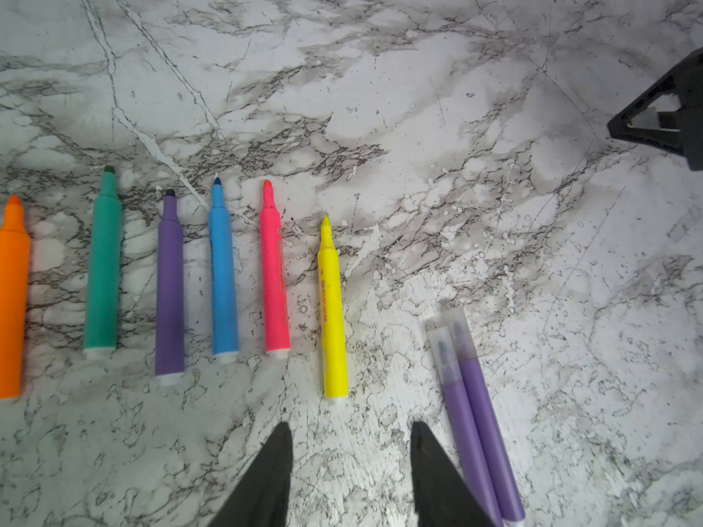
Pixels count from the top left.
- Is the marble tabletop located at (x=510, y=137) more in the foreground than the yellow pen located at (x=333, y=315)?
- no
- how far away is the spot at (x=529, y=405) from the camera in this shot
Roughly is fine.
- 22 centimeters
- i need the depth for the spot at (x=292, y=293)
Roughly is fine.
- 21 centimeters
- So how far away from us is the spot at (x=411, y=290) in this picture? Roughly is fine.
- 22 centimeters
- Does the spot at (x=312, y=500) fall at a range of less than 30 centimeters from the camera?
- yes
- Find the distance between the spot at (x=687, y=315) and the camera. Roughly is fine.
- 26 centimeters
